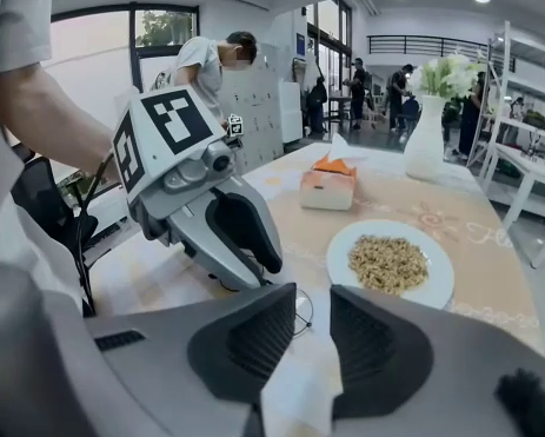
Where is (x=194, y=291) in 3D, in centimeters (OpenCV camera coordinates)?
(-9.4, 8.7, 20.7)

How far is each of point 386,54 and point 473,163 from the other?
4.176 meters

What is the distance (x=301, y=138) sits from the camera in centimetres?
308.7

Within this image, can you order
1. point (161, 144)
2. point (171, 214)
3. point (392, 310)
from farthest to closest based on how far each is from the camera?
1. point (171, 214)
2. point (161, 144)
3. point (392, 310)

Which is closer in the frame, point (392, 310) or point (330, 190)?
point (392, 310)

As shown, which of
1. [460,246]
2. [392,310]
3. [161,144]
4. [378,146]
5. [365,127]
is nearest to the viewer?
[392,310]

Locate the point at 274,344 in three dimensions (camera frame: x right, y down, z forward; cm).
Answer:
(-0.2, 7.1, 9.2)

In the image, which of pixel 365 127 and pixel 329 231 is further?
pixel 365 127

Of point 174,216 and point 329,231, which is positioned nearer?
point 174,216

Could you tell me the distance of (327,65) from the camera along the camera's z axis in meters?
3.209

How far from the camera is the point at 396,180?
336 mm

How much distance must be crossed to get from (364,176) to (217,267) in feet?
1.237

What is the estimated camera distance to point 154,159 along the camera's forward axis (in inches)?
4.56

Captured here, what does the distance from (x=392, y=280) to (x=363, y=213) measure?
14.3cm

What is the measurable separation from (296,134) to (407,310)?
10.790 ft

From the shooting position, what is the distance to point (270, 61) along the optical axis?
6.663 ft

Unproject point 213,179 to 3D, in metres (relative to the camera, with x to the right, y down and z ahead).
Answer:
(-0.059, -0.037, 0.175)

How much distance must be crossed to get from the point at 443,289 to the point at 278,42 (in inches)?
145.97

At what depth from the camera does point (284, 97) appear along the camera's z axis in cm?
244.5

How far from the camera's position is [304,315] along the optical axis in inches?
6.44

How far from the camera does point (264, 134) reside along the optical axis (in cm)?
254.1

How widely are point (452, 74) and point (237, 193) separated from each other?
43.4 centimetres

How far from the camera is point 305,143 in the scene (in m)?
2.950
